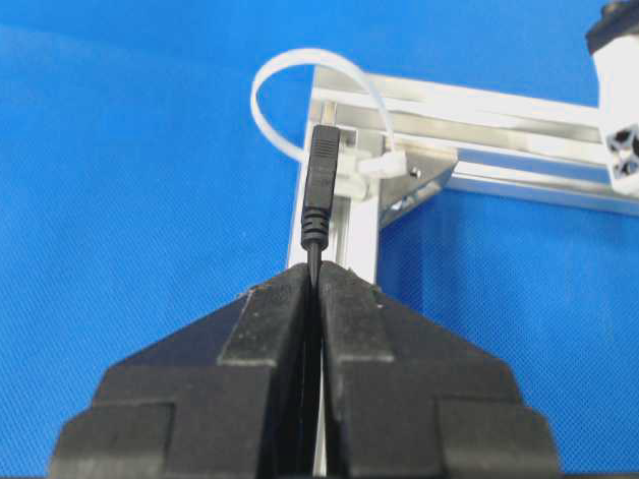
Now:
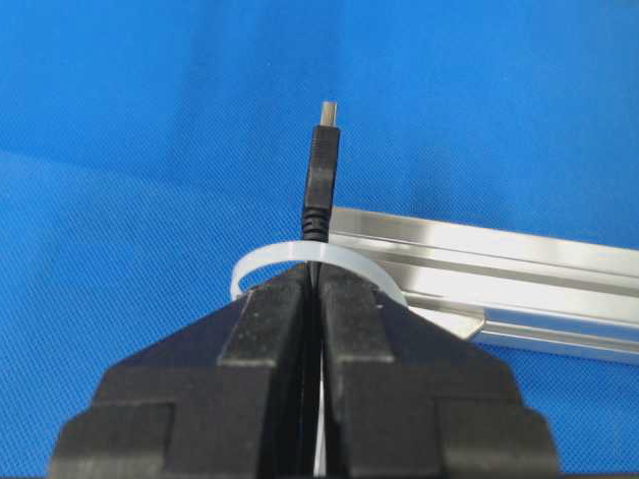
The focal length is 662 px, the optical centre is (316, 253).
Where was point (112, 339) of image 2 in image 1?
[148, 180]
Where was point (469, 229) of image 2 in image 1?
[445, 88]
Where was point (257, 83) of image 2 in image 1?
out of view
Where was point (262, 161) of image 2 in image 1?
[270, 45]
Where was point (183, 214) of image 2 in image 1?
[204, 85]
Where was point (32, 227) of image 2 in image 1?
[77, 95]
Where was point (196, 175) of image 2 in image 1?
[215, 55]
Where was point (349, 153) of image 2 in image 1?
[345, 39]
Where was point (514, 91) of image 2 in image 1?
out of view
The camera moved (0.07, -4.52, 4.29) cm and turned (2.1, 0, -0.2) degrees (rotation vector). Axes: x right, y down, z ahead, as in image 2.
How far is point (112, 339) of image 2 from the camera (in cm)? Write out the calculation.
In image 1: (148, 180)
Lens distortion: small
Corrected for the turn = (148, 180) rotated by (-2.1, 0, 0.2) degrees = (149, 204)
Disparity in y = 204 - 339 = -135 px
Pixels from centre = 204 - 253 = -49 px
Depth = (focal length · move down - pixels from centre · move ahead) / disparity = (662 · (-4.52) - (-49) · 4.29) / (-135) = (-2992.24 - (-210.21)) / (-135) = -2782.03 / (-135) = 20.6 cm
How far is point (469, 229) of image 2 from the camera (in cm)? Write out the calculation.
In image 1: (445, 88)
Lens distortion: small
Corrected for the turn = (445, 88) rotated by (-2.1, 0, 0.2) degrees = (444, 114)
Disparity in y = 114 - 229 = -115 px
Pixels from centre = 114 - 253 = -139 px
Depth = (focal length · move down - pixels from centre · move ahead) / disparity = (662 · (-4.52) - (-139) · 4.29) / (-115) = (-2992.24 - (-596.31)) / (-115) = -2395.93 / (-115) = 20.8 cm
